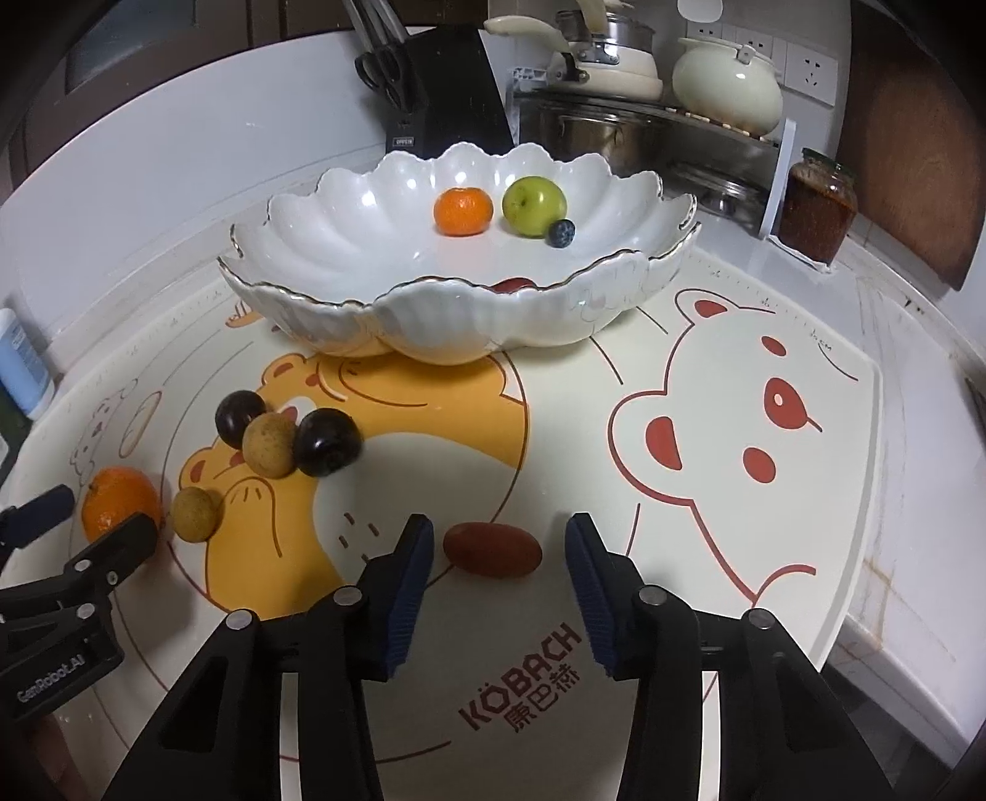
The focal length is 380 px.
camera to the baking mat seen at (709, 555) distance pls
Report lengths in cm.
Approximately 12.0 cm.

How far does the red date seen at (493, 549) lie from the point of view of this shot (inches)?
Somewhere near 4.5 in.

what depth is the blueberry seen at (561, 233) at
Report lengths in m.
The blueberry seen at (561, 233) sits about 0.244 m away.

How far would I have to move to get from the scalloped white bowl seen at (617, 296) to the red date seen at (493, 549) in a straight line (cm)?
About 10.0 cm.

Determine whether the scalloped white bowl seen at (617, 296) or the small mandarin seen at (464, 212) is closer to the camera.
The scalloped white bowl sits closer.

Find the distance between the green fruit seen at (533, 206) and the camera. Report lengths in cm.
Around 24.1 cm.

